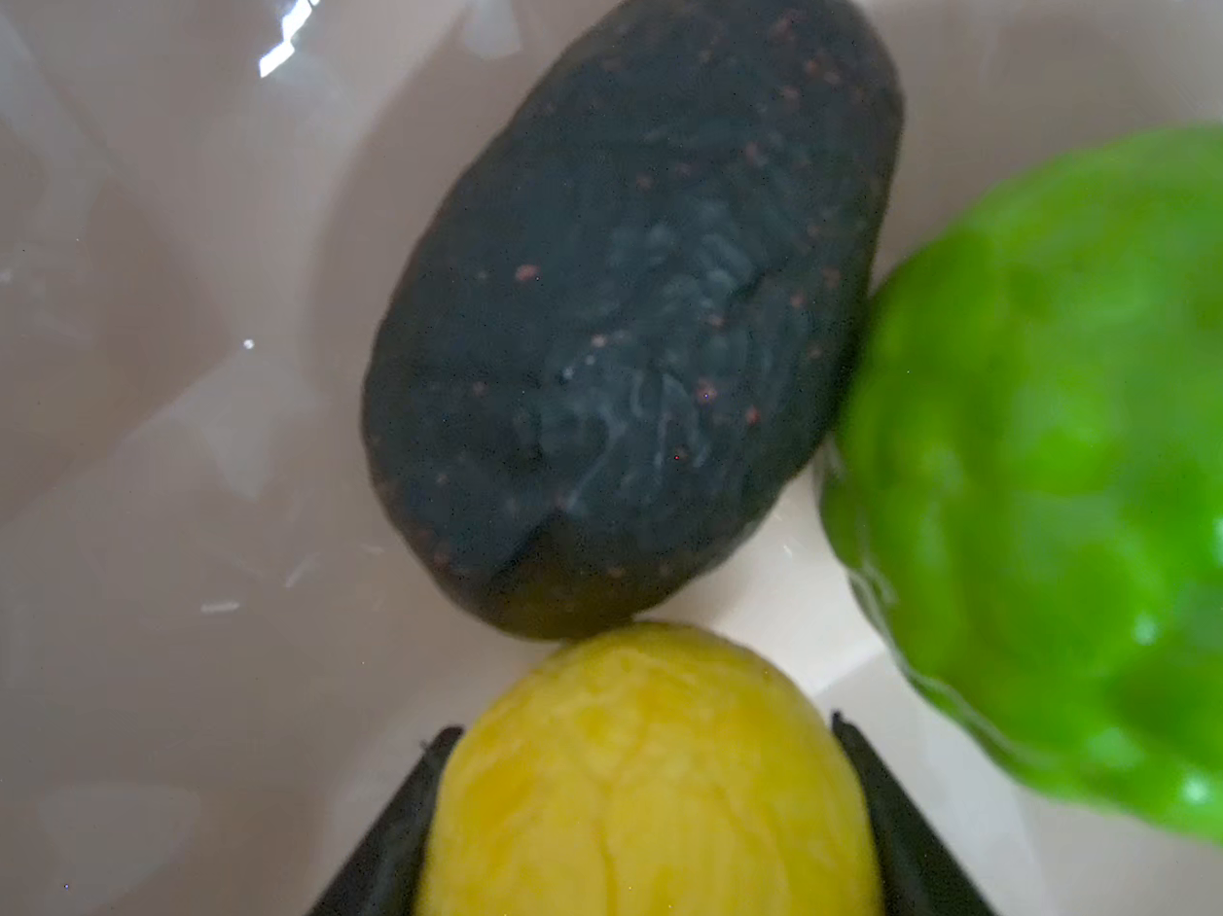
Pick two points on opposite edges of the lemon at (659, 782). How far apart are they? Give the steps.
Physical span ≈ 4.5 cm
Edge pixels: (441, 782), (857, 782)
Span in pixels = 857 − 441 = 416 px
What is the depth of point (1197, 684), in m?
0.061
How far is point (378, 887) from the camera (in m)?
0.061
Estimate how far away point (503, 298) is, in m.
0.074
